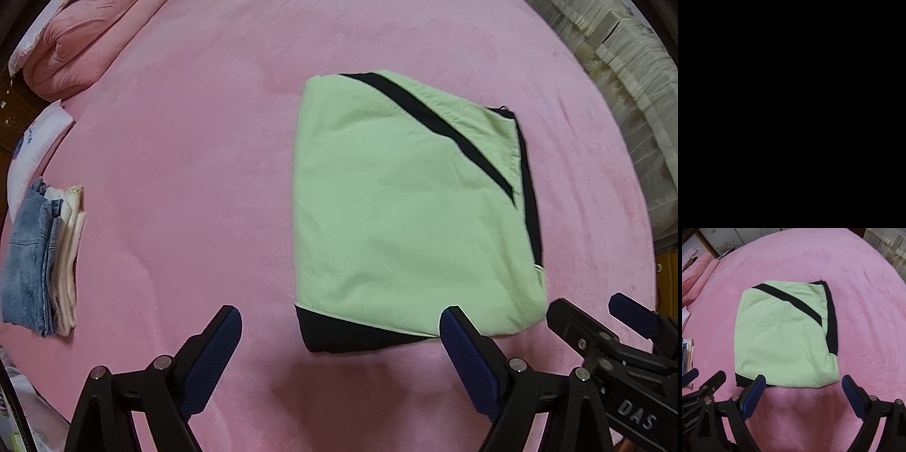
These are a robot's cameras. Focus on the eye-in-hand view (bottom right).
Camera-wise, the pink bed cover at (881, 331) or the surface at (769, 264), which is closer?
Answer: pink bed cover at (881, 331)
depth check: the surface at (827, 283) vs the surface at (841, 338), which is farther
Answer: surface at (827, 283)
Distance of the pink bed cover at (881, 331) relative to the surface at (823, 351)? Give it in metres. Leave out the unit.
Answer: 0.157
